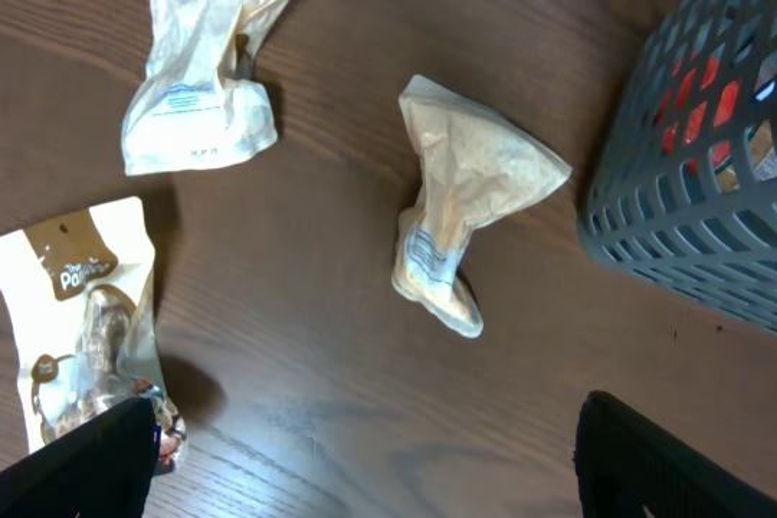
Input: Sharing only one half of the picture, right or left, which half would mostly show the cream packet at (197, 87)?
Output: Left.
Input: From the camera's view, if the gripper moved a little rightward, would the space between it and the cream packet at (197, 87) get smaller or larger?
Output: Larger.
